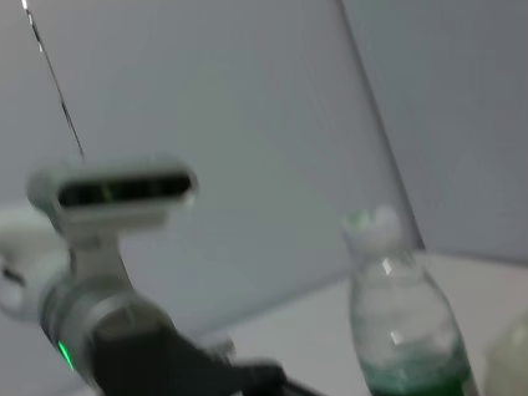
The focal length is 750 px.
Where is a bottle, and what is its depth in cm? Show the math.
Location: (414, 377)
Endpoints: (361, 370), (461, 336)
Size in the image = √((461 - 361)² + (370 - 336)²) = 106 px
Actual size ≈ 5.9 cm
Distance = focal length · actual size / size in the image = 750 · 5.9 / 106 = 41.7 cm
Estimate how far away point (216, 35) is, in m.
0.897
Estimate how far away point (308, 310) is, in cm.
86.9
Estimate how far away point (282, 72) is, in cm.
91.8
